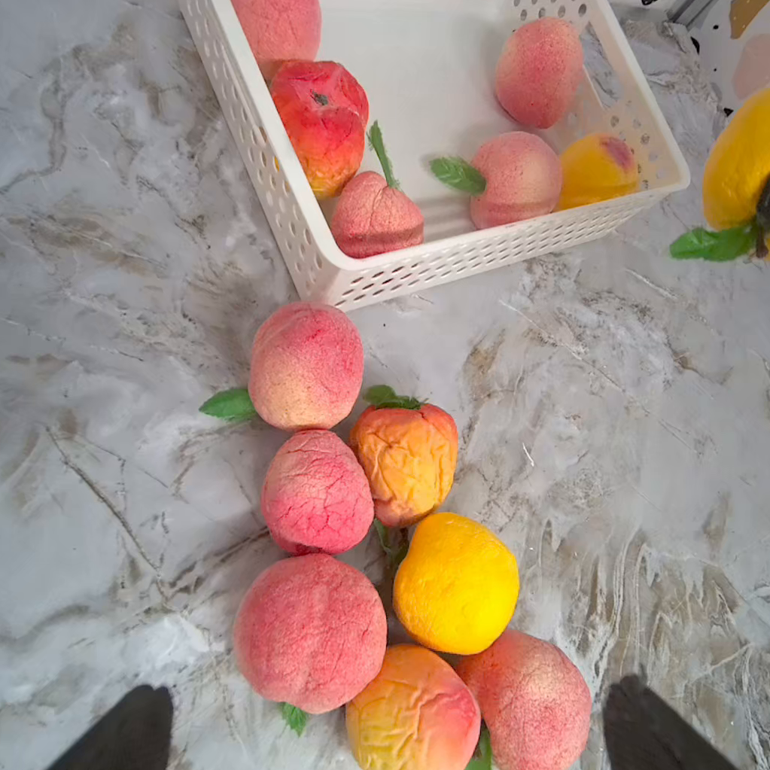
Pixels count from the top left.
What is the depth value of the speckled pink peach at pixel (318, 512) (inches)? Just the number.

9.7

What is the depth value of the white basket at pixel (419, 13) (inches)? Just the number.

17.4

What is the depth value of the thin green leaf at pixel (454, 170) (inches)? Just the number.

15.3

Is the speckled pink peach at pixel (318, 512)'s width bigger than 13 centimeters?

no

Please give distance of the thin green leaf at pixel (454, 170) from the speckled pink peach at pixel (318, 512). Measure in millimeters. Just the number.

276

